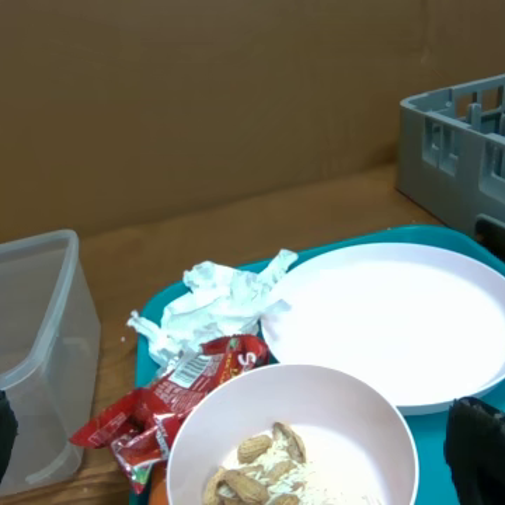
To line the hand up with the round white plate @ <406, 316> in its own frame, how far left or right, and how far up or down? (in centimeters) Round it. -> 13 centimeters to the right; 12 centimeters down
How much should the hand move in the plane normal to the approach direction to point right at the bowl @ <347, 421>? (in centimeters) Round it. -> 7 centimeters to the right; 12 centimeters down
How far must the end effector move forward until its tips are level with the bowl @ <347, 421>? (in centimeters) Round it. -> approx. 12 centimeters
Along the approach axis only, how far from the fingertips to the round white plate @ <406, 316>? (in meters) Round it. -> approx. 0.22 meters
